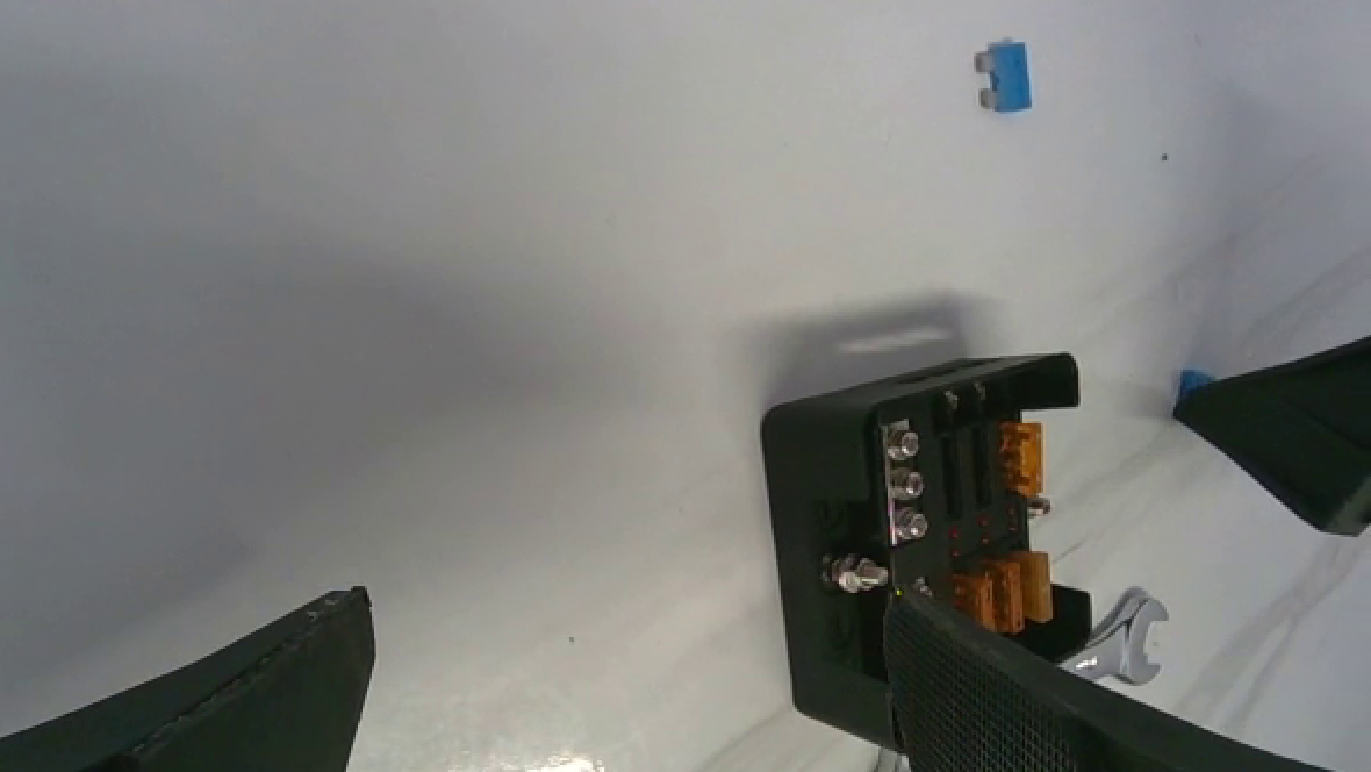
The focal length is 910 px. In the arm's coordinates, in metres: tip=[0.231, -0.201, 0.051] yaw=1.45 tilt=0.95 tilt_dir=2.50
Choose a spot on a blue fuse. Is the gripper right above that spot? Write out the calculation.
Blue fuse: pixel (1007, 63)
Where the gripper would land: (473, 564)
Gap right in the image ≈ 0.169 m
Gap up in the image ≈ 0.132 m
Image right, in the arm's axes = (cos(yaw), sin(yaw)) = (cos(1.45), sin(1.45)) = (0.121, 0.993)
Image up, in the arm's axes = (-sin(yaw), cos(yaw)) = (-0.993, 0.121)
Move = gap right × image right + gap up × image up = 0.169 × (0.121, 0.993) + 0.132 × (-0.993, 0.121) = (-0.111, 0.184) m
Goal = tip + move = (0.231, -0.201) + (-0.111, 0.184) = (0.120, -0.017) m
Distance to move = √((-0.111)² + 0.184²) = 0.215 m
Lined up (within 0.02 m)? 0.215 ≥ 0.02, so no
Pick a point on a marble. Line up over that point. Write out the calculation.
Marble: pixel (491, 219)
Where the gripper would land: (473, 564)
Gap right in the image ≈ 0.006 m
Gap up in the image ≈ 0.070 m
Image right, in the arm's axes = (cos(yaw), sin(yaw)) = (cos(1.45), sin(1.45)) = (0.121, 0.993)
Image up, in the arm's axes = (-sin(yaw), cos(yaw)) = (-0.993, 0.121)
Move = gap right × image right + gap up × image up = 0.006 × (0.121, 0.993) + 0.070 × (-0.993, 0.121) = (-0.069, 0.014) m
Goal = tip + move = (0.231, -0.201) + (-0.069, 0.014) = (0.162, -0.187) m
Distance to move = √((-0.069)² + 0.014²) = 0.070 m
Lined up to begin with (within 0.02 m)? 0.070 ≥ 0.02, so no
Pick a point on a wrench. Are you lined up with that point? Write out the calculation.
Wrench: pixel (1116, 652)
Where the gripper would land: (473, 564)
Gap right in the image ≈ 0.243 m
Gap up in the image ≈ -0.054 m
Image right, in the arm's axes = (cos(yaw), sin(yaw)) = (cos(1.45), sin(1.45)) = (0.121, 0.993)
Image up, in the arm's axes = (-sin(yaw), cos(yaw)) = (-0.993, 0.121)
Move = gap right × image right + gap up × image up = 0.243 × (0.121, 0.993) + (-0.054) × (-0.993, 0.121) = (0.083, 0.235) m
Goal = tip + move = (0.231, -0.201) + (0.083, 0.235) = (0.314, 0.034) m
Distance to move = √(0.083² + 0.235²) = 0.249 m
Lined up (within 0.02 m)? 0.249 ≥ 0.02, so no
